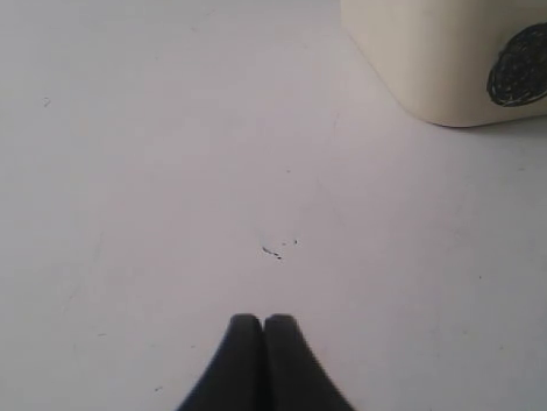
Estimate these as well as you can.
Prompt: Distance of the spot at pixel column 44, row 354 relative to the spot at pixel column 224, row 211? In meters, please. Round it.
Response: The segment joining the spot at pixel column 224, row 211 and the spot at pixel column 44, row 354 has a length of 0.13 m.

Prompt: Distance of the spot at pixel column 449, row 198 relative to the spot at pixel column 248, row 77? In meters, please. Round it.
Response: The segment joining the spot at pixel column 248, row 77 and the spot at pixel column 449, row 198 has a length of 0.22 m.

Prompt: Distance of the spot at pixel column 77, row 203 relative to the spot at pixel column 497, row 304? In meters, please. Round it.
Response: The segment joining the spot at pixel column 497, row 304 and the spot at pixel column 77, row 203 has a length of 0.26 m.

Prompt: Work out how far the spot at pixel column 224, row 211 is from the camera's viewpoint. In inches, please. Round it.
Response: The spot at pixel column 224, row 211 has a depth from the camera of 14 in.

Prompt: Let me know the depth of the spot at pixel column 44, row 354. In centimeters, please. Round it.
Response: From the viewpoint of this photo, the spot at pixel column 44, row 354 is 28 cm away.

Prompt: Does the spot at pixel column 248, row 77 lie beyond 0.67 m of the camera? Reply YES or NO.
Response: NO

